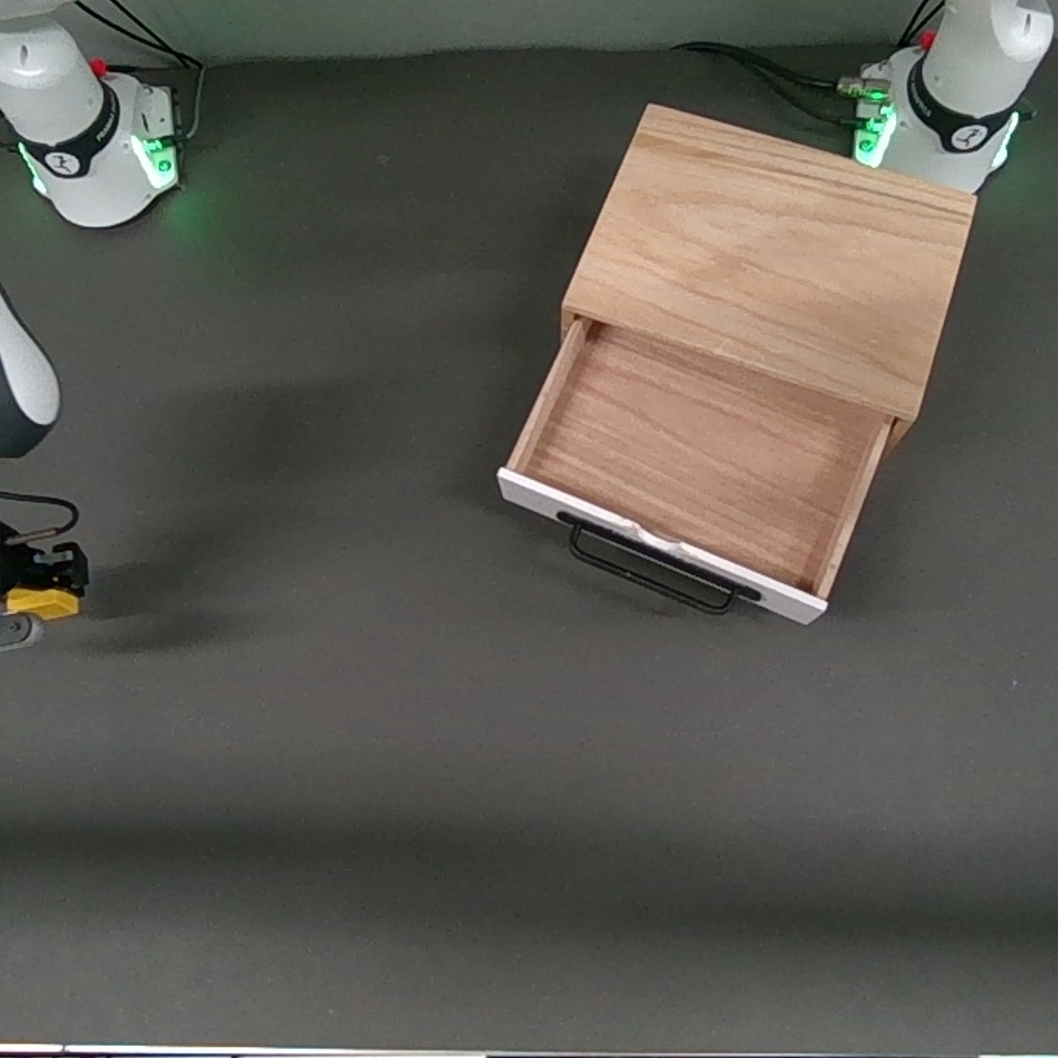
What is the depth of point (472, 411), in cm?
116.1
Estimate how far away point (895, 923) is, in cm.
95.0
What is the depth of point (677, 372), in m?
1.02
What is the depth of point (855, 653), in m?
1.04
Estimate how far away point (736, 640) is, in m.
1.05
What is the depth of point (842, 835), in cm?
98.0
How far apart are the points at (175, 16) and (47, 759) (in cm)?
93.7
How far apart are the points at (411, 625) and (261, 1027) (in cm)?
40.7
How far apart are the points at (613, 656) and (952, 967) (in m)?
0.42
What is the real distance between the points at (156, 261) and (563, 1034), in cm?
98.0
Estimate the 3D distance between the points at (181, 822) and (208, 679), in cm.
14.5
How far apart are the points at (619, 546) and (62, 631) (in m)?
0.60
